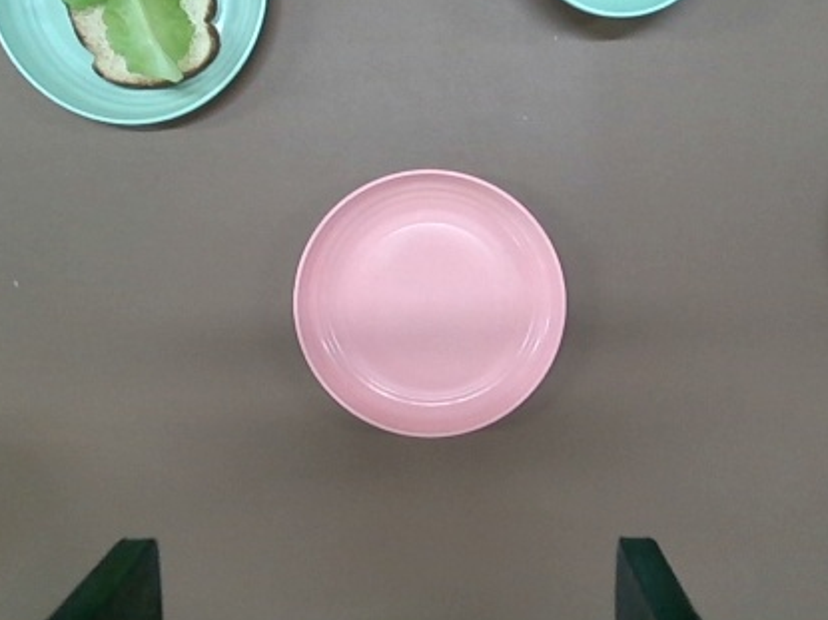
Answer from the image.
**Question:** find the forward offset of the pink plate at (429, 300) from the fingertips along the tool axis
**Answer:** 42.0cm forward.

